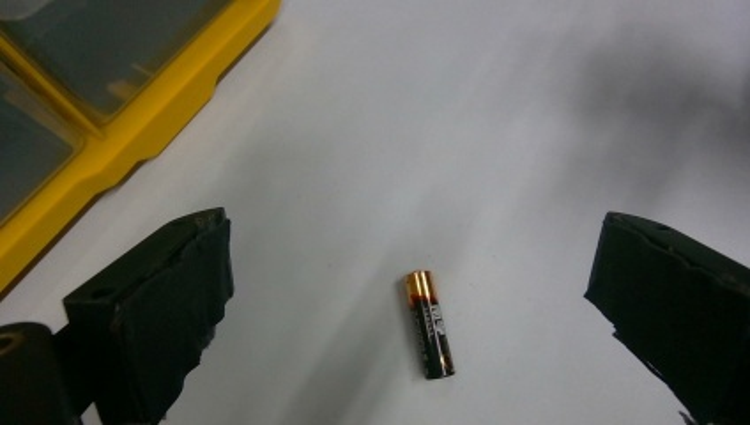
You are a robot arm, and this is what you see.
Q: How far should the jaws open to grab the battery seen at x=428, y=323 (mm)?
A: 13 millimetres
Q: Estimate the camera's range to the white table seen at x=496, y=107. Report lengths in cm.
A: 24.0 centimetres
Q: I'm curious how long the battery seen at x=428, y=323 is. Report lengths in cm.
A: 4.8 centimetres
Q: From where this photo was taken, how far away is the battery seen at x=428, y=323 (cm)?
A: 17.4 centimetres
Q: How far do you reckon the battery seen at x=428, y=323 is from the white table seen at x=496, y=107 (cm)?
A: 14.3 centimetres
